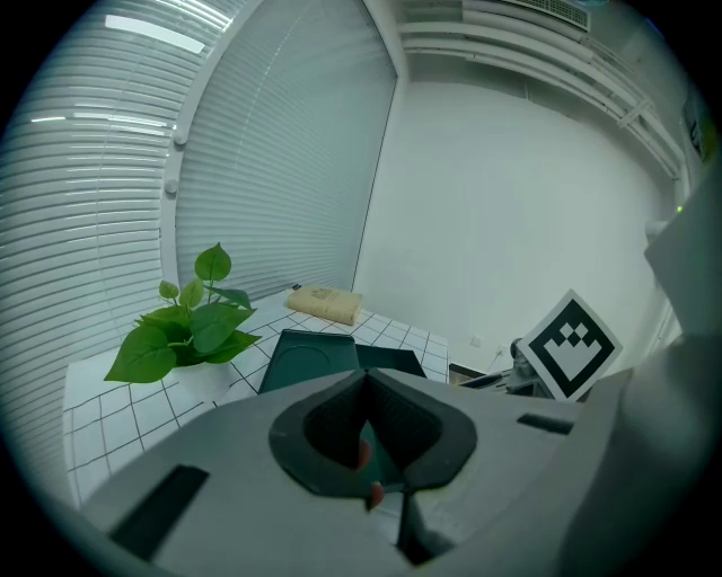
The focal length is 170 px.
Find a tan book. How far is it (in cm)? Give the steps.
Pixel: (324, 301)
Opposite edges: (288, 296), (360, 311)
Span in pixels = √((360 - 288)² + (311 - 296)²) = 74 px
Actual span ≈ 23.3 cm
Depth = focal length × actual span / span in pixels = 170 × 23.3 / 74 = 53.5 cm
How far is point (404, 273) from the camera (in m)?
1.186
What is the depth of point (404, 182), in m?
1.030
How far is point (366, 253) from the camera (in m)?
1.229
